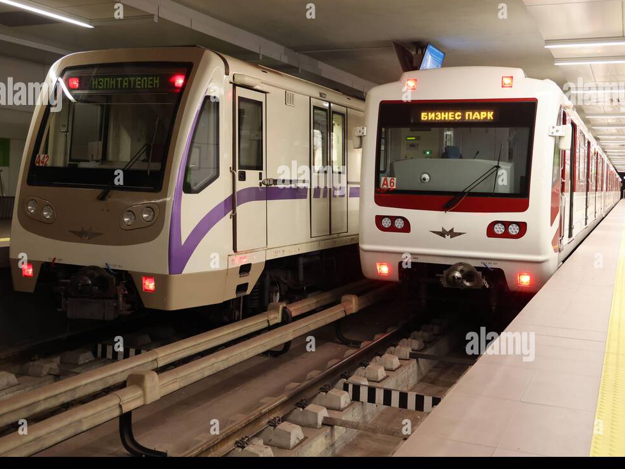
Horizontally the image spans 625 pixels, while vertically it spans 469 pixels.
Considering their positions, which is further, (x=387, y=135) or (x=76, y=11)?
(x=76, y=11)

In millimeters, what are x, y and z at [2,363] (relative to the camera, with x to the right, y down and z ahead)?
(-2990, 1246, 6526)

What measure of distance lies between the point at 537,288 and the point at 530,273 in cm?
21

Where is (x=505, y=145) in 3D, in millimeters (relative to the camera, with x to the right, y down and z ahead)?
(2072, -955, 7162)

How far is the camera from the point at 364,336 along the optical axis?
28.6 ft

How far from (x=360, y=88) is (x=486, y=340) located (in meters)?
10.4

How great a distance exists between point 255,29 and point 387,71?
527cm

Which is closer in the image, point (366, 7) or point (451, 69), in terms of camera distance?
point (451, 69)

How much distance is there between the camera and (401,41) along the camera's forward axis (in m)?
12.6

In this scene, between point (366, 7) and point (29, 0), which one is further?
point (366, 7)

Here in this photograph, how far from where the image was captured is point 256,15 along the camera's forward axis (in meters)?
10.9

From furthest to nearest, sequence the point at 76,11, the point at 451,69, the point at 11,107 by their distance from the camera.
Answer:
1. the point at 11,107
2. the point at 76,11
3. the point at 451,69

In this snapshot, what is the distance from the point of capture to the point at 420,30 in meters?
11.7

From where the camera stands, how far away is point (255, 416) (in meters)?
5.18

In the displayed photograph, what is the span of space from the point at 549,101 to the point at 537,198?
106 centimetres

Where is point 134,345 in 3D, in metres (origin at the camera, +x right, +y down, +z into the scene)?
(-1.98, 1.23, 7.51)

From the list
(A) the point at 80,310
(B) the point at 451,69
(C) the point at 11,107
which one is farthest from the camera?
(C) the point at 11,107

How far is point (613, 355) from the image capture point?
192 inches

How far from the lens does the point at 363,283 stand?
1032cm

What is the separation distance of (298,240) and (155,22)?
4927 mm

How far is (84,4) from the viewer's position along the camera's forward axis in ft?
30.4

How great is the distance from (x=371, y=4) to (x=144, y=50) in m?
4.85

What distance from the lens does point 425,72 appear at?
7.59 metres
